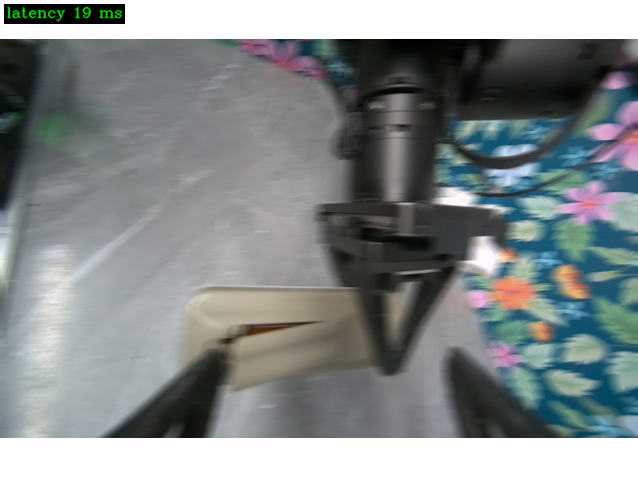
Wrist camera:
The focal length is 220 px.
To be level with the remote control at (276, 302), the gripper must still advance 3.0 cm.
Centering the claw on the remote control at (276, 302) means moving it 2.9 cm to the left and 0.2 cm up.
